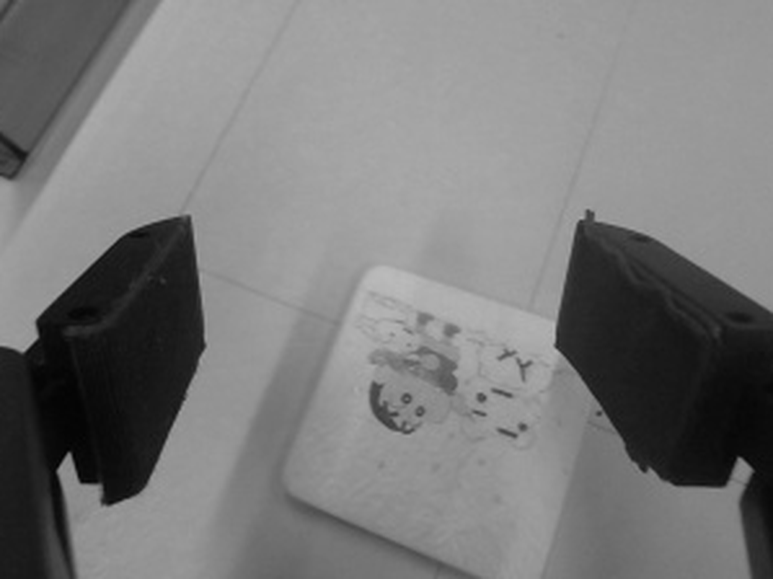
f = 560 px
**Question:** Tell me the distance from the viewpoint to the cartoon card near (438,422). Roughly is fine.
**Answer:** Close to 12 cm.

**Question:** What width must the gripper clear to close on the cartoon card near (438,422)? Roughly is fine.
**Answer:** Maybe 6 cm.

